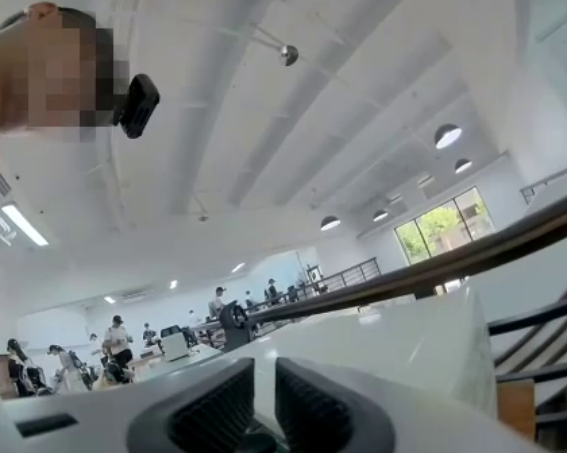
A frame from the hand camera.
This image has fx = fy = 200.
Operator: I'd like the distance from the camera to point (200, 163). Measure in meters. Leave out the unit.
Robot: 3.200
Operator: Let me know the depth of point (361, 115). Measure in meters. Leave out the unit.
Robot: 3.806
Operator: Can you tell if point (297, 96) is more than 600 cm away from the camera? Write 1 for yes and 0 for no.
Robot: 0
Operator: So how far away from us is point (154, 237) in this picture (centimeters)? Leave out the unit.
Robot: 392.8
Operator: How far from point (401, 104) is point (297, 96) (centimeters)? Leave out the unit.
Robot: 208.4
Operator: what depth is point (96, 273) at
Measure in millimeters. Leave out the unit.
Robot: 3046
